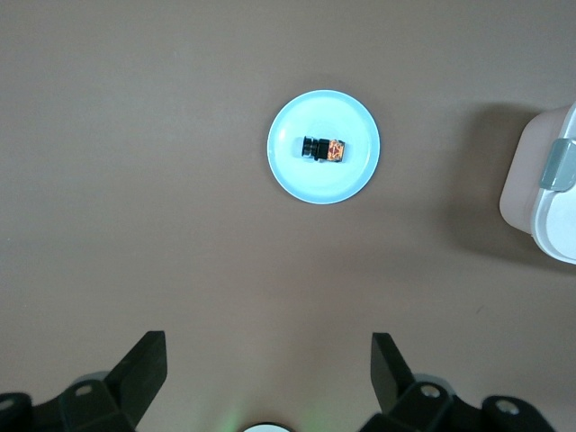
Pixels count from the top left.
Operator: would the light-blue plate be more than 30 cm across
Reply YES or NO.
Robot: NO.
